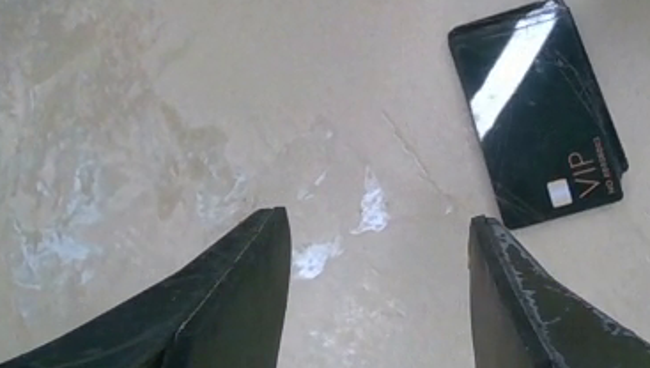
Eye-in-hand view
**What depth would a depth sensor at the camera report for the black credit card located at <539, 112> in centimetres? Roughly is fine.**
about 33 centimetres

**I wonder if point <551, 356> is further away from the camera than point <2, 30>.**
no

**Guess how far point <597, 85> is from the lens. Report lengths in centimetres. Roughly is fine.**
about 33 centimetres

